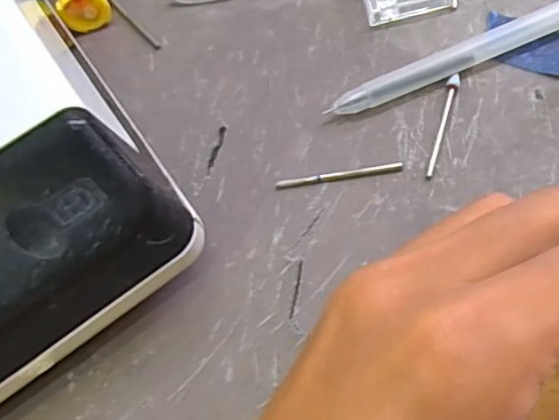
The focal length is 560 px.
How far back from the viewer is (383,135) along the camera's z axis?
199 mm

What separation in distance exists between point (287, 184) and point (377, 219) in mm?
34

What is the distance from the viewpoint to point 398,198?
0.618 ft

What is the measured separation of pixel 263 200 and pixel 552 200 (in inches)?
4.08

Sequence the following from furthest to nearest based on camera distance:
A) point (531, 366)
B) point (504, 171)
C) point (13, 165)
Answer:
1. point (504, 171)
2. point (13, 165)
3. point (531, 366)

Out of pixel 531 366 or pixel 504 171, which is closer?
pixel 531 366

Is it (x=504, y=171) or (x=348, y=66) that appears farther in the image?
(x=348, y=66)

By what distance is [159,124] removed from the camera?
22.1 centimetres

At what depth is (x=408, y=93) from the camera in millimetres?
202

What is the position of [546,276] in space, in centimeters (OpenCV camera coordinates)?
(5.1, 1.3, 10.0)

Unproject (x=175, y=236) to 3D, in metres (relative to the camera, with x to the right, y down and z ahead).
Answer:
(-0.027, 0.007, 0.162)

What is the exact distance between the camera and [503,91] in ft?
0.637

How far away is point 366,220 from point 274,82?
67 mm

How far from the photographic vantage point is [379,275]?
0.116 meters

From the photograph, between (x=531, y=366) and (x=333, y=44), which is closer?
(x=531, y=366)

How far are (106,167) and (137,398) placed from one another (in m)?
0.078

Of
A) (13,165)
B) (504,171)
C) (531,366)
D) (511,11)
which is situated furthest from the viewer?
(511,11)

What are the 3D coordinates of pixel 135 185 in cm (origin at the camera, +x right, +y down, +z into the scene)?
(-3.4, -0.6, 14.9)

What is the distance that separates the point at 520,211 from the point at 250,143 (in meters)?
0.113

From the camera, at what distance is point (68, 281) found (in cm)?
15.2

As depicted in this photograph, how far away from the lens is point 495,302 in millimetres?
97

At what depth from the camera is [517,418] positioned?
94 millimetres

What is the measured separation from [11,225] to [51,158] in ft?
0.057
